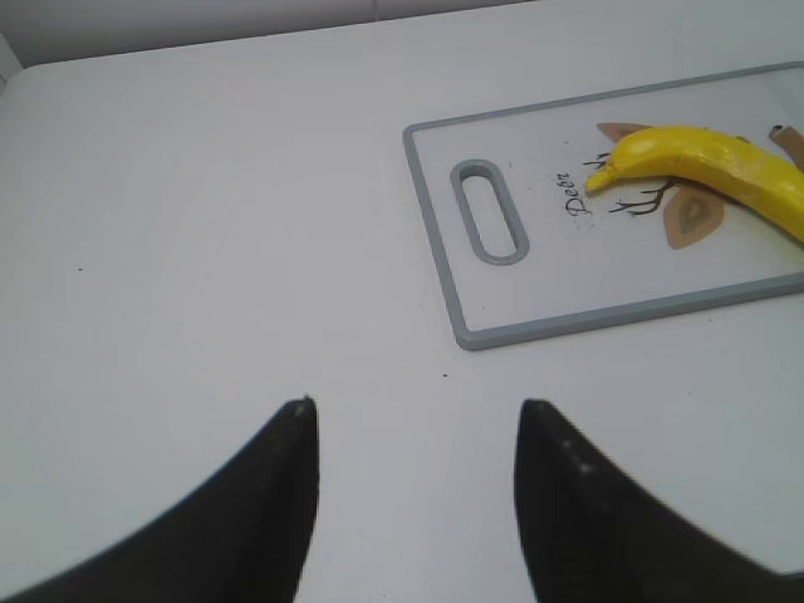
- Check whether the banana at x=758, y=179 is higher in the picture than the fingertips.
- Yes.
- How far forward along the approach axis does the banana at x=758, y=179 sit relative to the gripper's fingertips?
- 31.7 cm ahead.
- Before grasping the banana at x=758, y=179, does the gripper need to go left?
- No.
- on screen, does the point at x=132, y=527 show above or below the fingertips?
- The point at x=132, y=527 appears below the fingertips in the image.
